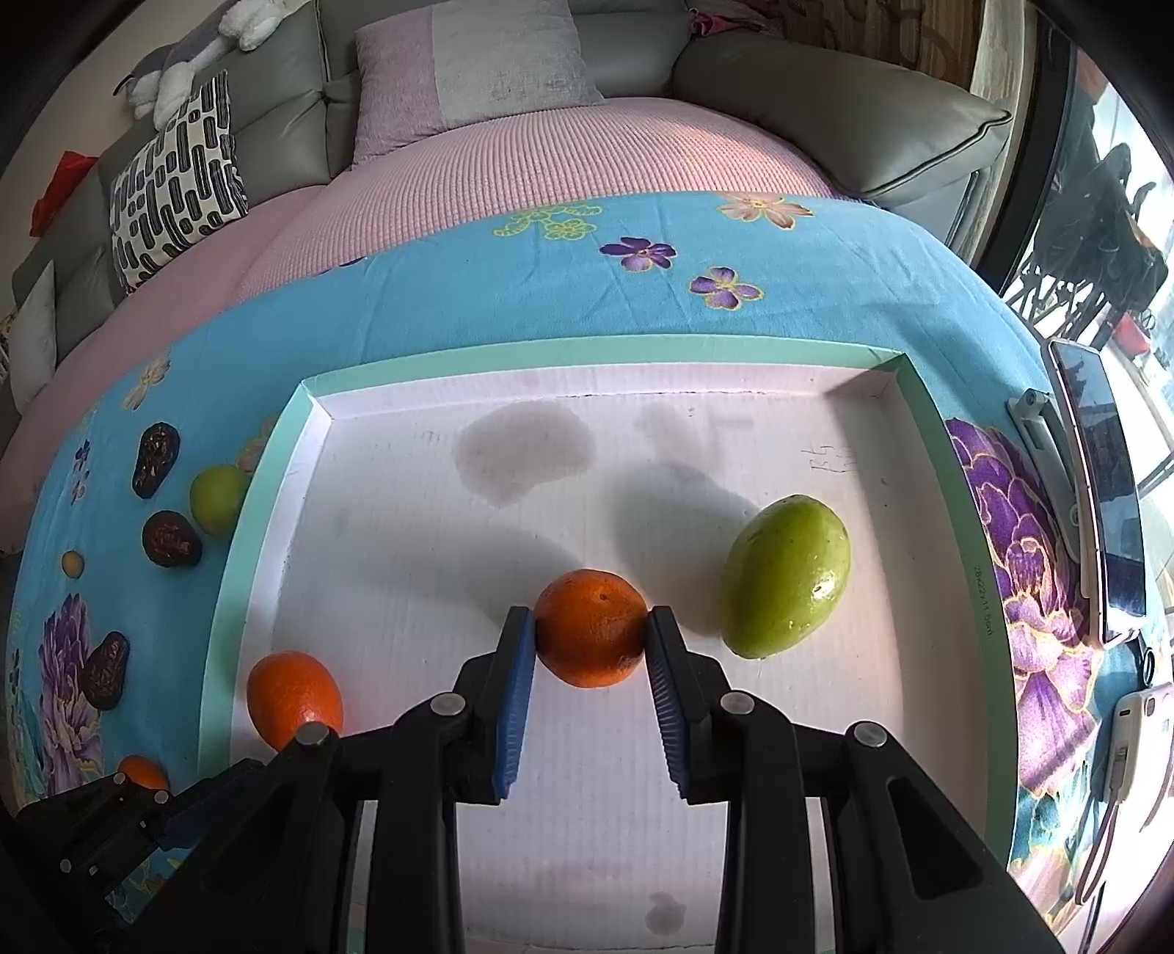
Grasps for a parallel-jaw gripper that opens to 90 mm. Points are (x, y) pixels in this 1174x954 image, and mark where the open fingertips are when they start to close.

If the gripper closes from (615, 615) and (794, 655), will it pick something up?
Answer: No

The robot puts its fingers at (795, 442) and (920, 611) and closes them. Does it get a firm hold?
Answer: No

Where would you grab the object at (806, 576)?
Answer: [[688, 569], [851, 606]]

